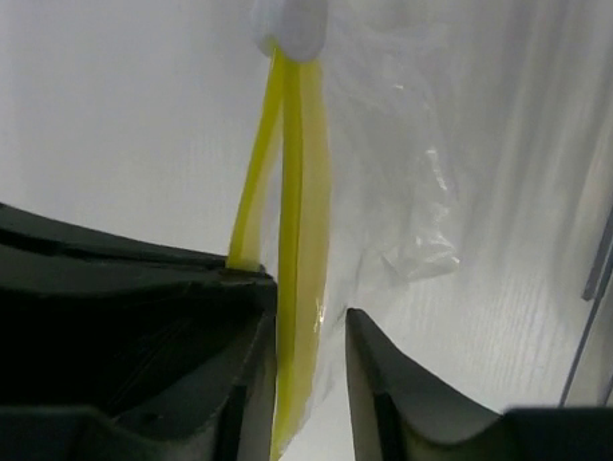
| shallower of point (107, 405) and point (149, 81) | point (107, 405) |
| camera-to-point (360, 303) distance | 0.285 metres |
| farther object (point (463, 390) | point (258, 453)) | point (463, 390) |
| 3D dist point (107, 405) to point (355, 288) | 0.186 metres |
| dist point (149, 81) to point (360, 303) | 0.176 metres |
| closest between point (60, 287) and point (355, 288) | point (60, 287) |
